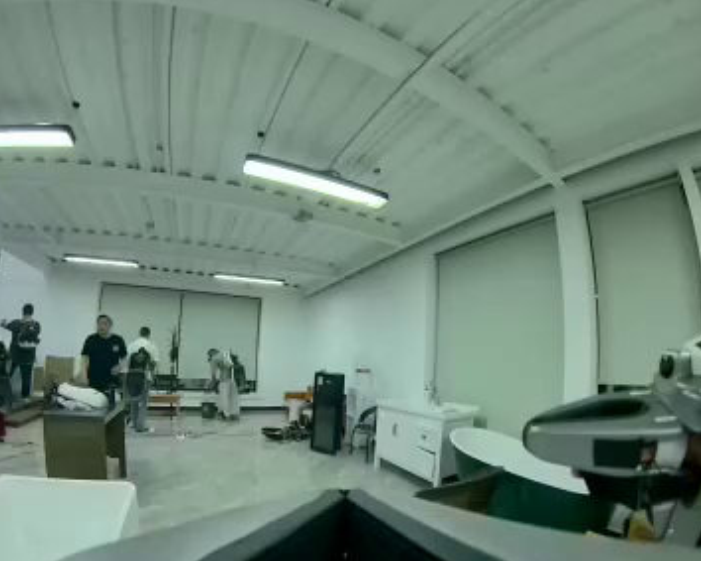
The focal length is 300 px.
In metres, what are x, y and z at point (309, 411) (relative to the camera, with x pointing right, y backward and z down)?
(-0.631, -4.317, 2.041)

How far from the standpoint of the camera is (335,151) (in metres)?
2.38

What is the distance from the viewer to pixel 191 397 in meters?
5.11

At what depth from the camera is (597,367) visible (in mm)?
1800

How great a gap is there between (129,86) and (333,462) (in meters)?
3.86

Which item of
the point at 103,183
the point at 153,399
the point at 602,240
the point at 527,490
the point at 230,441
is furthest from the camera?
the point at 153,399

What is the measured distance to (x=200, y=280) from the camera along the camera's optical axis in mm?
5331

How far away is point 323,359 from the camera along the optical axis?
211.22 inches

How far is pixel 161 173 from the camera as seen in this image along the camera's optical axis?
97.11 inches

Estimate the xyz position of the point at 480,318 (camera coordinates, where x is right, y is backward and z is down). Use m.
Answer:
(1.304, -2.854, 0.350)

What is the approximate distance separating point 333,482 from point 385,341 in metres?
1.98

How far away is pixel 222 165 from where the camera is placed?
2489 millimetres

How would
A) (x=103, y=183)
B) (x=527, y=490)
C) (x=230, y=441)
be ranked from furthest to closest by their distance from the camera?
(x=230, y=441) > (x=103, y=183) > (x=527, y=490)

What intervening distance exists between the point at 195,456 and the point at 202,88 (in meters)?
3.54

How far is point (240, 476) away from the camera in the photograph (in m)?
2.38

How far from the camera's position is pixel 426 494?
3.938 ft

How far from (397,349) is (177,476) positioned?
9.512ft

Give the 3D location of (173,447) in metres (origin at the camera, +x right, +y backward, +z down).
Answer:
(-2.271, -3.025, 2.058)

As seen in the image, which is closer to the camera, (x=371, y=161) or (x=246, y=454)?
(x=371, y=161)

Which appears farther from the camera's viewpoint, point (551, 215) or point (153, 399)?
point (153, 399)

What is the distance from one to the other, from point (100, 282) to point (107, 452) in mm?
3972

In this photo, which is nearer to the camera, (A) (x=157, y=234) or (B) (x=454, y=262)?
(B) (x=454, y=262)

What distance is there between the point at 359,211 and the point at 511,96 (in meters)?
1.92
